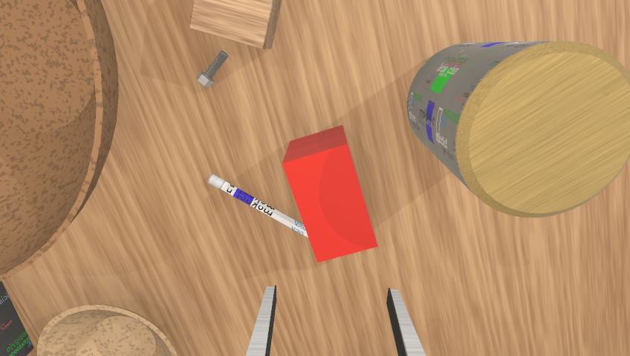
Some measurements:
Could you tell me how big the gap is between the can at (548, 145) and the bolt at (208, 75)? ~12 centimeters
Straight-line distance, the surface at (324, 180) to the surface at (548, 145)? ~11 centimeters
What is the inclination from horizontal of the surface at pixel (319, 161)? ~0°
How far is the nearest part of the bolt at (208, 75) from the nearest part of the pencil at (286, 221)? ~6 centimeters
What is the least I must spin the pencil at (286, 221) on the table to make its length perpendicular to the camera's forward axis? ~31°
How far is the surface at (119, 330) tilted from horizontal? ~0°
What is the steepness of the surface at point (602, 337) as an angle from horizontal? ~0°
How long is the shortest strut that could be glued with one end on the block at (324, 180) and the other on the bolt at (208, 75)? ~6 centimeters
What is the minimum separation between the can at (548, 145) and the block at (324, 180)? ~4 centimeters
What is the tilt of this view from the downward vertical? ~19°
